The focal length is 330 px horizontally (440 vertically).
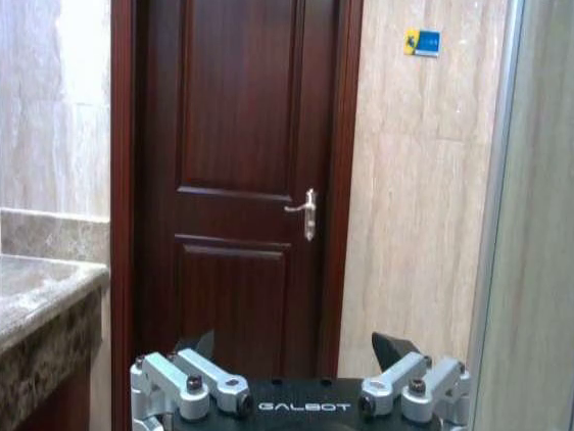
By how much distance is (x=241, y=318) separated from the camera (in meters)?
1.244

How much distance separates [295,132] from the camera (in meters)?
1.227

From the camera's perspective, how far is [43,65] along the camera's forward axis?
1.067 metres

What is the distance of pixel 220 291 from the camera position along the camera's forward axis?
1234 millimetres

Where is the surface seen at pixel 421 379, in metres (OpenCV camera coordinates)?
(0.052, 0.047, 0.126)

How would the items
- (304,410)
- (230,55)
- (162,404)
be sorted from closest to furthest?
(304,410), (162,404), (230,55)

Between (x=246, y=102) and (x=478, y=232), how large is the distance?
90.7cm

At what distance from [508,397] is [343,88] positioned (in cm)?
93.3

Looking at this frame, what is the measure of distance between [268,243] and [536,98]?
38.26 inches

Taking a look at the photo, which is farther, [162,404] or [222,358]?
[222,358]

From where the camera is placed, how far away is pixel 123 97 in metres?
1.074

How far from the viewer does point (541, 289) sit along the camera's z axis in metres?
0.983

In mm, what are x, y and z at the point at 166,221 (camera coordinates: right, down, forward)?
(-447, 16, 1206)

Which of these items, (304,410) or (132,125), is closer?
(304,410)

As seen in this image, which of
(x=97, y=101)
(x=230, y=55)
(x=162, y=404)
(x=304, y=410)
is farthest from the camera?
(x=230, y=55)

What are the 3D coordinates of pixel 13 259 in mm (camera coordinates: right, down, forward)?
(-890, 108, 1031)

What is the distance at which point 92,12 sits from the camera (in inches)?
42.15

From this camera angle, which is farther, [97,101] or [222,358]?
[222,358]

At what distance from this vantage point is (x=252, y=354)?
1.256 metres

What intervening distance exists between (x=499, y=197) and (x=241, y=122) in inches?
36.59

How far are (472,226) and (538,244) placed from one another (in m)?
0.209

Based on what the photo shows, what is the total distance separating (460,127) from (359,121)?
0.358m

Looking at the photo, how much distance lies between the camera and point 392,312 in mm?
1187
